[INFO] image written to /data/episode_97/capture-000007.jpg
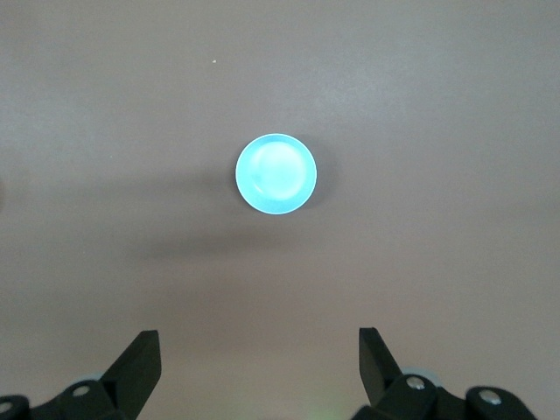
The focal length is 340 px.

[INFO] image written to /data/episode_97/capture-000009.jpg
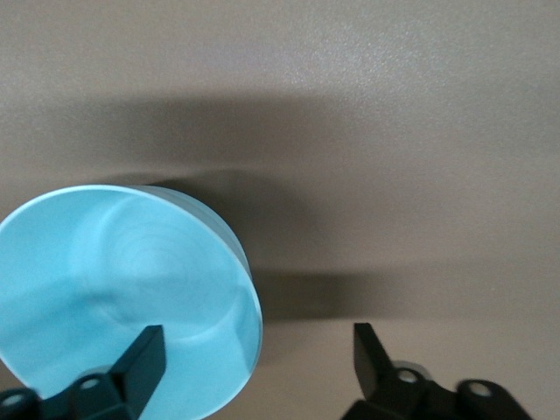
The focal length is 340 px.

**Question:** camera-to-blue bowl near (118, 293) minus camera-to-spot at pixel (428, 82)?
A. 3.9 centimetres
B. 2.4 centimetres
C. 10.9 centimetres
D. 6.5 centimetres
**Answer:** A.

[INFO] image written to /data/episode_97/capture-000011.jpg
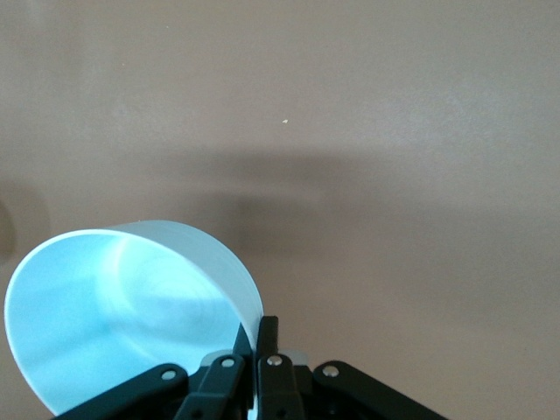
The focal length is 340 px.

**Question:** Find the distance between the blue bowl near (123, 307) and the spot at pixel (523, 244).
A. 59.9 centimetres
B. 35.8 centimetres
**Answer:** B.

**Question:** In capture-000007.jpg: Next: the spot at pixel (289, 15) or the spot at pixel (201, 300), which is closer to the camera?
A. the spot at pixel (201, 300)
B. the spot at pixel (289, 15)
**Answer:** B.

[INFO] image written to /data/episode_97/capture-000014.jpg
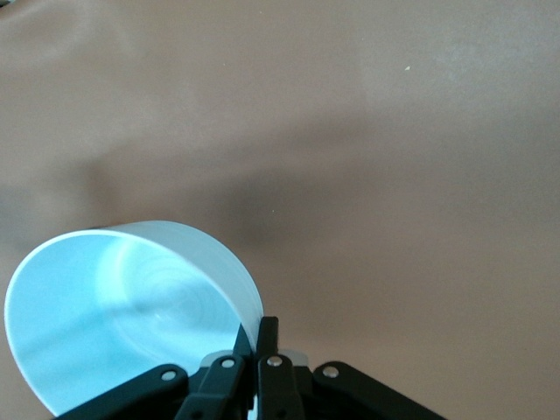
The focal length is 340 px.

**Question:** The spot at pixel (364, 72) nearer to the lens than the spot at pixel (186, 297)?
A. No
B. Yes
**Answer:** A.

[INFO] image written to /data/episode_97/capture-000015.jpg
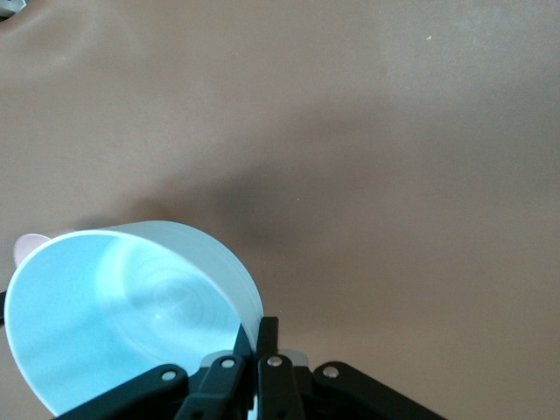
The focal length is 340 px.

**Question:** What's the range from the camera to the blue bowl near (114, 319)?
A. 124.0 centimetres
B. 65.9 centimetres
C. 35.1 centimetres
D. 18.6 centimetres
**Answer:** D.

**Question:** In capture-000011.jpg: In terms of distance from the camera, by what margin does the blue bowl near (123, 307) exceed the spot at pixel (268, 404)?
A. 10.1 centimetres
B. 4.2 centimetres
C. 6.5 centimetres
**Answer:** A.

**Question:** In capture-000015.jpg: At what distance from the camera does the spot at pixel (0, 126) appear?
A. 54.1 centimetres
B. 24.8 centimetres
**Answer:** A.

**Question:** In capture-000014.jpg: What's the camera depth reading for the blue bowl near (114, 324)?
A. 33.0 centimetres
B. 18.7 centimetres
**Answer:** B.

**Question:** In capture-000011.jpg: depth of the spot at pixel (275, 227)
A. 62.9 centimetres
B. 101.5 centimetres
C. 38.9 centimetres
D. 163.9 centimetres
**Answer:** C.

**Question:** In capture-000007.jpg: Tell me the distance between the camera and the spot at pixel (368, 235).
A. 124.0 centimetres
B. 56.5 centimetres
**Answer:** B.

